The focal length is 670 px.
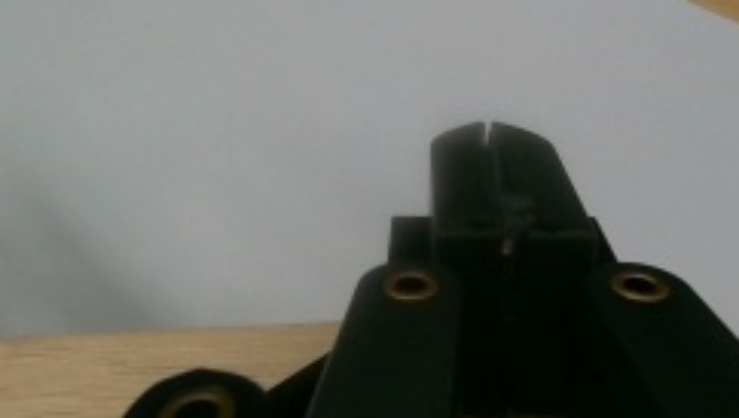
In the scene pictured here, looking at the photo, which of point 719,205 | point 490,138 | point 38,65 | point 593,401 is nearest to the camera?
point 593,401

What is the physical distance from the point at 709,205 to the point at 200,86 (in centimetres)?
22.4

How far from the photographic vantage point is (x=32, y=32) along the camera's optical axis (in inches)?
13.53

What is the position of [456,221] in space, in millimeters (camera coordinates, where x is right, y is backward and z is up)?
(11, -82, -1)

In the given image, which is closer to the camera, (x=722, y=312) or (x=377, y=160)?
(x=722, y=312)

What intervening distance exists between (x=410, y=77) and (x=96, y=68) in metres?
0.151

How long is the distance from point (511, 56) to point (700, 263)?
0.422ft

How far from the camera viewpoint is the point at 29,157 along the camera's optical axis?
29.0 centimetres

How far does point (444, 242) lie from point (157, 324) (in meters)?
0.180

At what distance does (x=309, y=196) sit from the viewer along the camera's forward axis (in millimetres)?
264

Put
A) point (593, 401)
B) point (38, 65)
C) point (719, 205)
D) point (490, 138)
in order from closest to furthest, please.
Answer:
point (593, 401), point (490, 138), point (719, 205), point (38, 65)

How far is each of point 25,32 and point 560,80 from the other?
0.879ft

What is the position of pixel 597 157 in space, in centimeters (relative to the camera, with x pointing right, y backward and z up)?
(9.3, -26.4, 2.1)

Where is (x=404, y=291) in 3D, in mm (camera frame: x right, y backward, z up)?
(4, -72, -9)

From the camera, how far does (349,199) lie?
26.2 cm

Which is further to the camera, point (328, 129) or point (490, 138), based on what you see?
point (328, 129)

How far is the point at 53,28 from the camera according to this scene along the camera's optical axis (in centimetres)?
34.5

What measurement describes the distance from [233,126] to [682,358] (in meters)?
0.252

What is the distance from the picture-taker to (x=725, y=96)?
280mm

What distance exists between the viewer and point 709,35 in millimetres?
305

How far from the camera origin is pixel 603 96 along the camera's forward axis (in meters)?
0.285

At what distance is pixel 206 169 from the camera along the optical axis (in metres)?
0.278

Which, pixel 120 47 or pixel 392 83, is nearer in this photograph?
pixel 392 83
